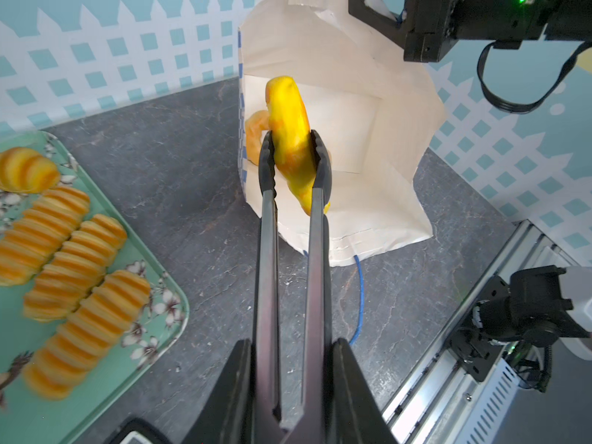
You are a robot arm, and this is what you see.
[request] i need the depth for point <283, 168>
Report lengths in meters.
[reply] Around 0.162 meters.
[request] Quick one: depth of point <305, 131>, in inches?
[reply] Around 6.2 inches.
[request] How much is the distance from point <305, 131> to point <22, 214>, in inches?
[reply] Approximately 19.2 inches.
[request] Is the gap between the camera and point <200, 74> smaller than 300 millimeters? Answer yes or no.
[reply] no
